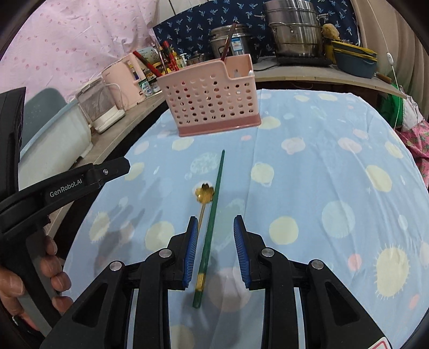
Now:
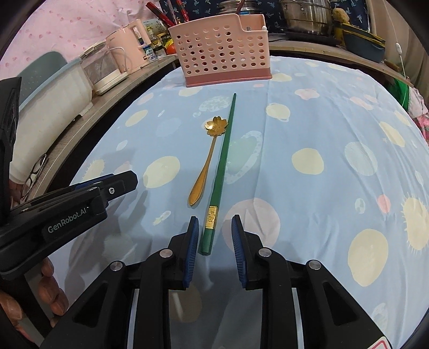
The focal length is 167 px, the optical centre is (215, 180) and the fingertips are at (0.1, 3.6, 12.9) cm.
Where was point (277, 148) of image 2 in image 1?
[257, 218]
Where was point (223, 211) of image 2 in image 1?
[209, 277]
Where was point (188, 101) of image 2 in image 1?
[180, 157]
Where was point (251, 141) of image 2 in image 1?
[235, 210]
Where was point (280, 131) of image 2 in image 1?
[261, 198]
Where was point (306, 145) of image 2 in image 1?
[284, 212]
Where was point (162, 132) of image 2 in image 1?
[158, 193]
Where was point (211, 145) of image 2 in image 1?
[200, 214]
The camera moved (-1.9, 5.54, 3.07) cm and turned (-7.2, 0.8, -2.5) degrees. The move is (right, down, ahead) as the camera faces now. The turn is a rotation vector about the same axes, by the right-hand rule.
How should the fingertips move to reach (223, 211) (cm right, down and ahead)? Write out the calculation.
Same point in image 1: (209, 277)
Lens distortion: too large to triangulate
Depth by eye ≈ 13.6 cm
Right of the camera = (x − centre x) × depth ÷ focal length = (223 − 215) × 13.6 ÷ 167 = 0.7 cm
Down from the camera = (y − centre y) × depth ÷ focal length = (211 − 180) × 13.6 ÷ 167 = 2.5 cm
From the fingertips = (right, down, depth) − fingertips = (0.7, 2.5, 13.6) − (0.1, 3.6, 12.9) = (0.6, -1.1, 0.7) cm
Would the fingertips close on that exact spot? maybe
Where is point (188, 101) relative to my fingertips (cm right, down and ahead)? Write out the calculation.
Same point in image 1: (180, 157)
Lens distortion: too large to triangulate
Depth by eye ≈ 26.8 cm
Right of the camera ≈ -4.8 cm
Down from the camera ≈ -13.9 cm
From the fingertips = (right, down, depth) − fingertips = (-4.8, -13.9, 26.8) − (0.1, 3.6, 12.9) = (-4.9, -17.5, 13.9) cm
Would the fingertips close on that exact spot? no
